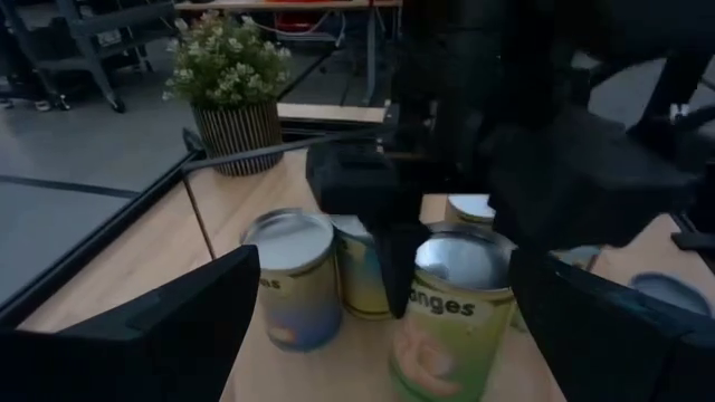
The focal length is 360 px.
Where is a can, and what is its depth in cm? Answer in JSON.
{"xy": [288, 233], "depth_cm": 26.9}
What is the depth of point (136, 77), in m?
4.075
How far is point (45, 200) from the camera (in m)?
2.141
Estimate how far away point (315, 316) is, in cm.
27.7
